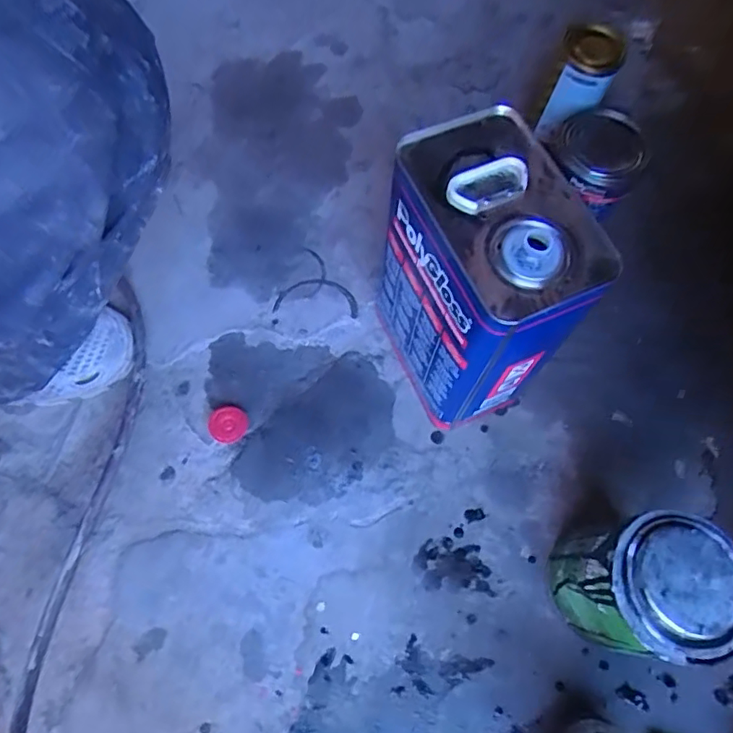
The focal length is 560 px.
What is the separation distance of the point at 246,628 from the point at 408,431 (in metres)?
0.239

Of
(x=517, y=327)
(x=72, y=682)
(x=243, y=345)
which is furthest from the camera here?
(x=243, y=345)

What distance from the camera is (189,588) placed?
1.660ft

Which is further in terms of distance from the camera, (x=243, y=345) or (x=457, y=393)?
(x=243, y=345)

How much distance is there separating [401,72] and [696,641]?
70.9 cm

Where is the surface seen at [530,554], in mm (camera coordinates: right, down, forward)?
(159, 182, 540)

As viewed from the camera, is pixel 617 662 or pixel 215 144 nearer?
pixel 617 662

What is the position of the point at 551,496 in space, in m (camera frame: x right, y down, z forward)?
(0.187, 0.131, 0.562)

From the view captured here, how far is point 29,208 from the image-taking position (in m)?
0.240

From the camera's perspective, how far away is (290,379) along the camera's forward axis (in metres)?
0.594

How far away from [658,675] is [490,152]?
0.484m

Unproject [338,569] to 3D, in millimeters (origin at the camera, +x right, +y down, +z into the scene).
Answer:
(-26, 190, 521)

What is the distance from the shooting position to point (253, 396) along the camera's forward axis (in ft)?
1.916

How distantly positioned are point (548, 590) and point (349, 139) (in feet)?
1.873

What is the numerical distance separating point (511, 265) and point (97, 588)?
1.486 ft

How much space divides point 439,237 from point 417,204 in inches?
1.39

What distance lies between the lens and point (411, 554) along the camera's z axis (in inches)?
20.97

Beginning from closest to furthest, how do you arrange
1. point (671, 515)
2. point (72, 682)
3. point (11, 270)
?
1. point (11, 270)
2. point (671, 515)
3. point (72, 682)

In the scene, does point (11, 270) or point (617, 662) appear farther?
point (617, 662)

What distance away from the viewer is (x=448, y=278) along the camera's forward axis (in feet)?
1.283

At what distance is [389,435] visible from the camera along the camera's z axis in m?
0.571

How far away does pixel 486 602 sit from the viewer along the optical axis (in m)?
0.523

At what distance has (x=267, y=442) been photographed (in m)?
0.568
